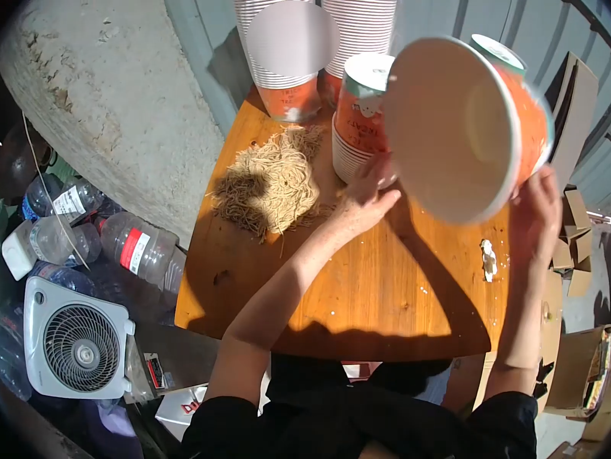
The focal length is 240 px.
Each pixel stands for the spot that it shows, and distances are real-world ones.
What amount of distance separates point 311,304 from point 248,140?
17.84 inches

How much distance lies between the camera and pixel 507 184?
0.11m

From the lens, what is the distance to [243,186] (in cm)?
50.9

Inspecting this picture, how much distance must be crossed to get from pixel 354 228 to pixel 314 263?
0.08 m

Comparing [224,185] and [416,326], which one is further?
[224,185]

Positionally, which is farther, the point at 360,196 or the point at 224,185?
the point at 224,185

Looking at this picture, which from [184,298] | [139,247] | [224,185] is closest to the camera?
[184,298]

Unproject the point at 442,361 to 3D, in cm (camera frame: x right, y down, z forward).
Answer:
(28.2, 28.0, 37.4)

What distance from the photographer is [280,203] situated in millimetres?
488

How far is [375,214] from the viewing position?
1.117 feet

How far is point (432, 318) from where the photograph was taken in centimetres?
38.7

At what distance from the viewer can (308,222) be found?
1.614 feet

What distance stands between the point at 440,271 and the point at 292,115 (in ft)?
1.75

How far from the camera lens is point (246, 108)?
25.86 inches

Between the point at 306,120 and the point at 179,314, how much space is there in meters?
0.58

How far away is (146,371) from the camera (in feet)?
1.54

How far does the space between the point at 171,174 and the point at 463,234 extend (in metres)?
0.91

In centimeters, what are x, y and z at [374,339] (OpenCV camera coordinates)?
(12.6, 20.4, 38.8)

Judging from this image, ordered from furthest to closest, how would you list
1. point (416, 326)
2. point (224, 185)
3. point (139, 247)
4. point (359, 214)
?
1. point (139, 247)
2. point (224, 185)
3. point (416, 326)
4. point (359, 214)

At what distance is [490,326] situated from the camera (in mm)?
353

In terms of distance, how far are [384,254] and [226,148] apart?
482 mm

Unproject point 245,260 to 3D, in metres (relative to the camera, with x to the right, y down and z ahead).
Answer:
(-0.122, 0.063, 0.469)
